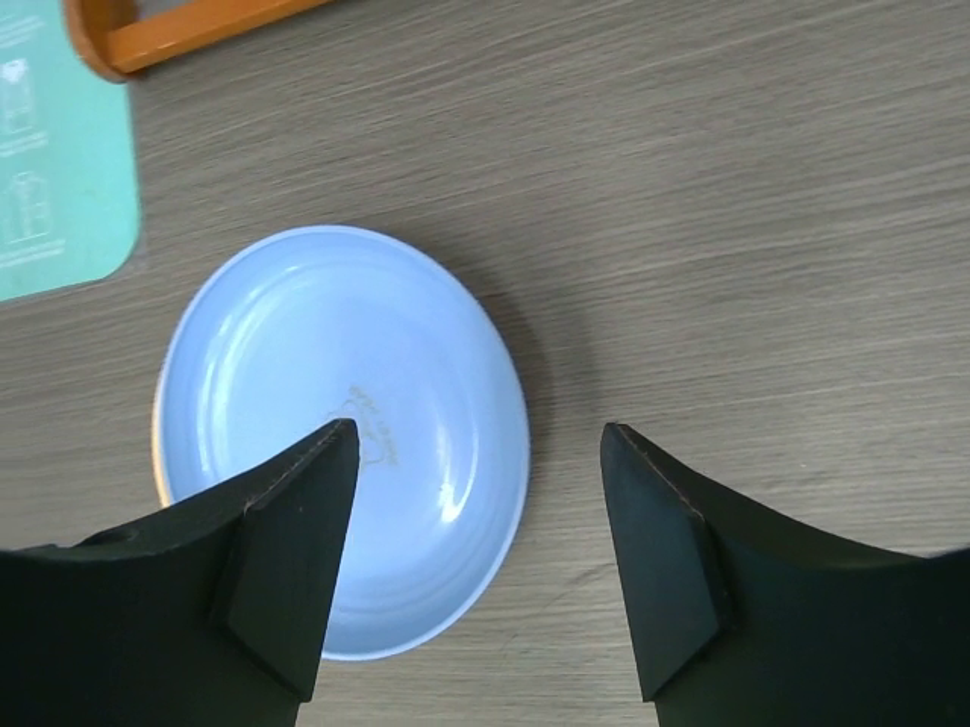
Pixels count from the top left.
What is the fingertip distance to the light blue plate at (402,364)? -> It's 13.7cm.
